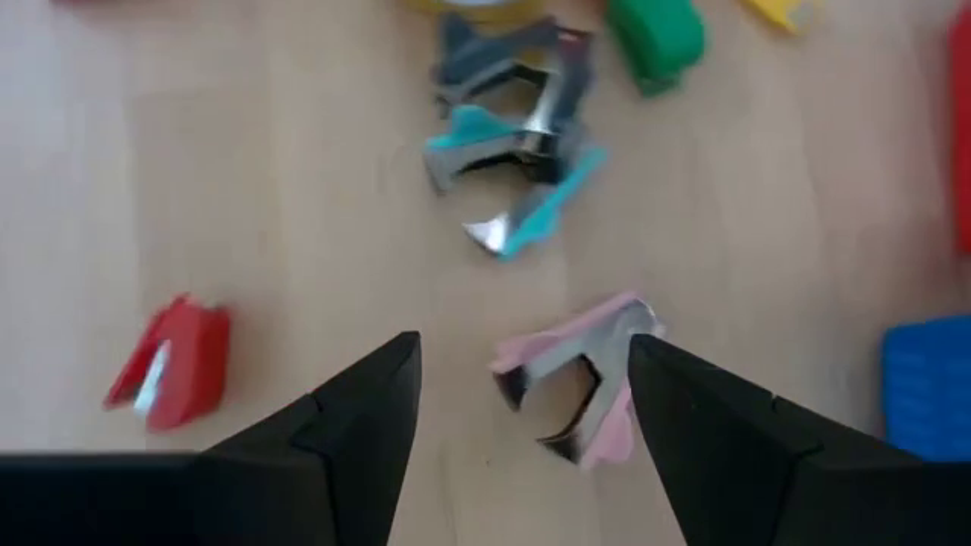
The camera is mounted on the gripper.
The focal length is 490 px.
The lateral shift required before the jaws line up with the pink staple remover is 2.7 cm right.
The approach-axis offset between the TCP and the blue basket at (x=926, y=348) is 3.8 cm.
Viewed through the wrist-mounted camera, the pink staple remover is displaced vertically from the gripper's boresight by 5.4 cm down.
